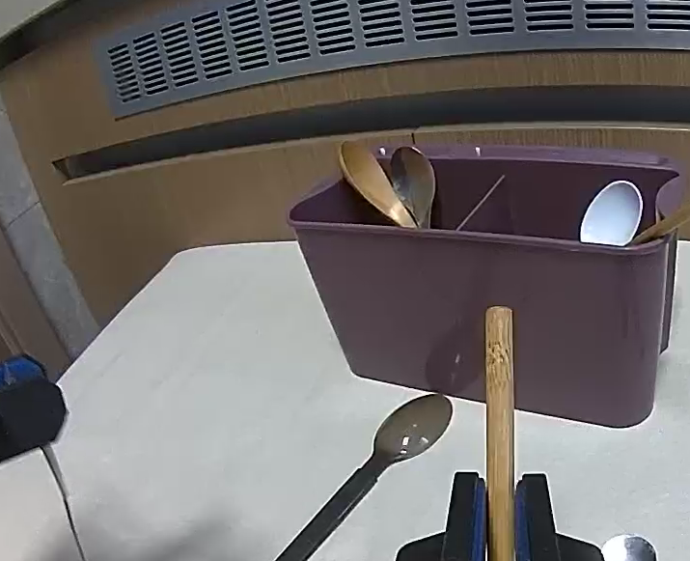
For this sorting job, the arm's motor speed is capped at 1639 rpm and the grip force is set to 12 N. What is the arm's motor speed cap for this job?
The arm's motor speed is capped at 1639 rpm.

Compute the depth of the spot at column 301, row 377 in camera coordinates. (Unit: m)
0.365 meters

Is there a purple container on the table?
Yes, a purple container is on the table.

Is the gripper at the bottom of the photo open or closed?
Closed on a wooden stick

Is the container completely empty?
No, there are spoons in the container.

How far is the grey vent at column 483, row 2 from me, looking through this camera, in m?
0.345 meters

